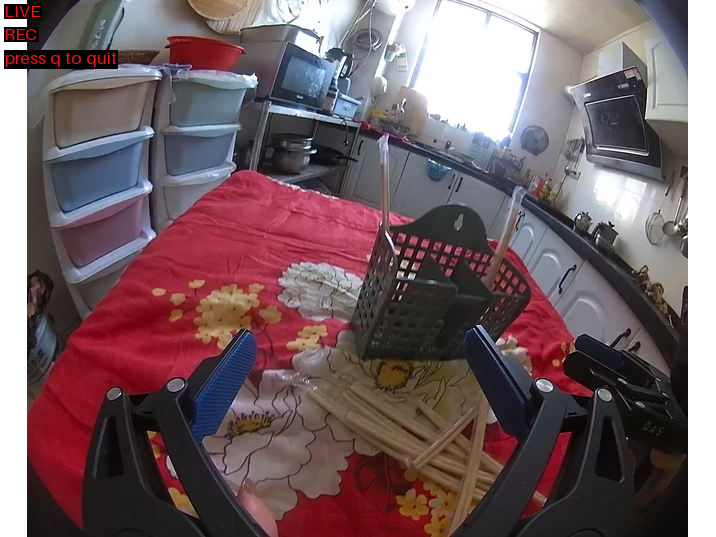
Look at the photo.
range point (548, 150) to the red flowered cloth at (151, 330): 2.863 m
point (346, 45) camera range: 1.571 m
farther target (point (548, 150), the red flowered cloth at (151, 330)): point (548, 150)
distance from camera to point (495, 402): 0.071 m
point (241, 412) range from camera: 0.157 m
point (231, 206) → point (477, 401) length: 0.490 m
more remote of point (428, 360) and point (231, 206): point (231, 206)
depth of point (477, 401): 0.222 m
